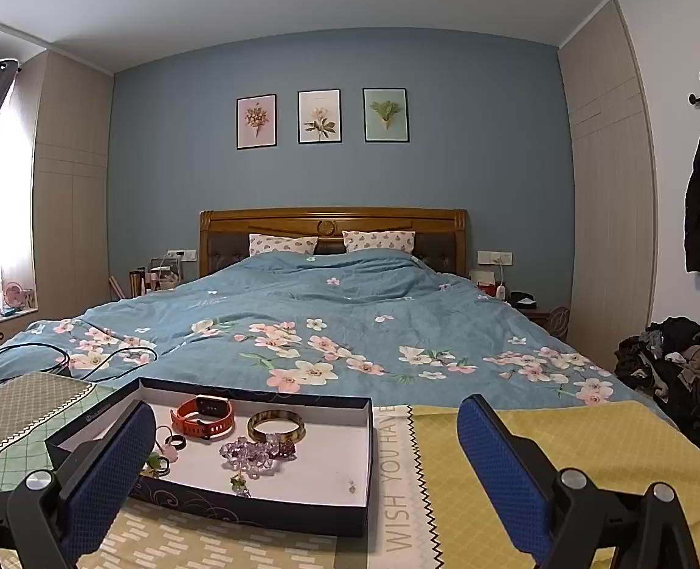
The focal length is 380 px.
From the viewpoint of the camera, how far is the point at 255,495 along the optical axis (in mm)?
272

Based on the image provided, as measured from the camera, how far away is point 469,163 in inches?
93.40

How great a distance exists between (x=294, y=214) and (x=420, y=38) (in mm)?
1624

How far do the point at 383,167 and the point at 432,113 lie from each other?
0.531 m

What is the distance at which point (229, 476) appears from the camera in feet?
0.960

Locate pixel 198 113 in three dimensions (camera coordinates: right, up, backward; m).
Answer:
(-1.106, 1.313, -2.450)

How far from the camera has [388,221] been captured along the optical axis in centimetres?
237.9

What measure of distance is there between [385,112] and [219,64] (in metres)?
1.331

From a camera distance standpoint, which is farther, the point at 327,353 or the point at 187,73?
the point at 187,73

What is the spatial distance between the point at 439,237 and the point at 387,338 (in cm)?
142.0

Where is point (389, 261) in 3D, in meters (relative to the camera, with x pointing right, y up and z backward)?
(0.222, 0.125, -2.083)

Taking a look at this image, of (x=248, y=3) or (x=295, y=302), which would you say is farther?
(x=248, y=3)

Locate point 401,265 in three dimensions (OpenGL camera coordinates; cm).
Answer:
(28.8, 10.8, -206.5)

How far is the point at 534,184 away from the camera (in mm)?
2351

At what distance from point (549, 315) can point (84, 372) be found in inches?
105.52

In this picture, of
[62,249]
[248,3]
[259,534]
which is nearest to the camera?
[259,534]

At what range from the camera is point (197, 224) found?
8.394 feet

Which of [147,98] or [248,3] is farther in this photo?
[147,98]

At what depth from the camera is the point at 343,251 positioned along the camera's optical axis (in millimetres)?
2334

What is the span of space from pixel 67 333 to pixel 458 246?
2.170 meters

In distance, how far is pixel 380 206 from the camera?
245.6 cm

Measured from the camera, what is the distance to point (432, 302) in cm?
149.7

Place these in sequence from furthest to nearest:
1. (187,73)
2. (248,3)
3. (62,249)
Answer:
(187,73) → (62,249) → (248,3)
